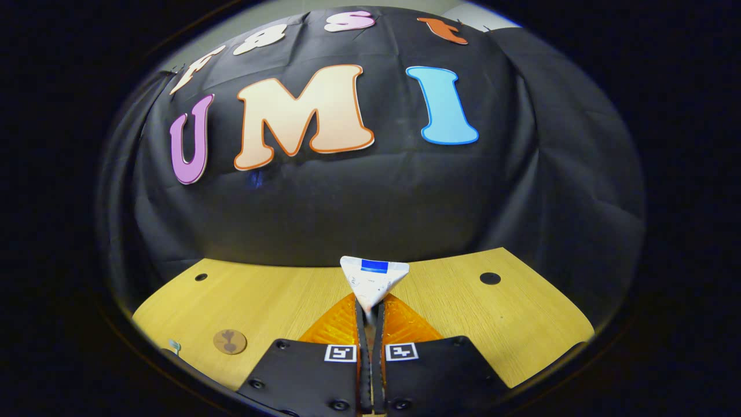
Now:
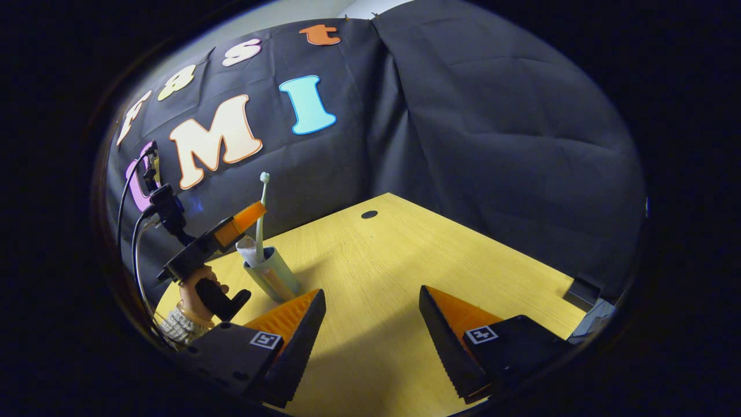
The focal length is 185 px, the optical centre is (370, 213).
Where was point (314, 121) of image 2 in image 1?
[451, 130]
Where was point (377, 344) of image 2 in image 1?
out of view
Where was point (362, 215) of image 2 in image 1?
[481, 277]
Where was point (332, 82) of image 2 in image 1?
[472, 87]
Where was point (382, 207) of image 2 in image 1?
[504, 271]
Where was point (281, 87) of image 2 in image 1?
[409, 71]
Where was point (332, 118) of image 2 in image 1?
[474, 134]
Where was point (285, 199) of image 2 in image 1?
[385, 225]
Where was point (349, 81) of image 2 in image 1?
[490, 93]
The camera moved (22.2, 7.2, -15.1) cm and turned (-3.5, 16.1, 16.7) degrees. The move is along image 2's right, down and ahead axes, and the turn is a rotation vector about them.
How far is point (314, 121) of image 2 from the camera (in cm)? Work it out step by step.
In image 1: (451, 130)
Lens distortion: too large to triangulate
Estimated depth ≈ 59.2 cm
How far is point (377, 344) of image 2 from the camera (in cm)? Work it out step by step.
In image 1: out of view, so can't triangulate
Estimated depth ≈ 17.2 cm
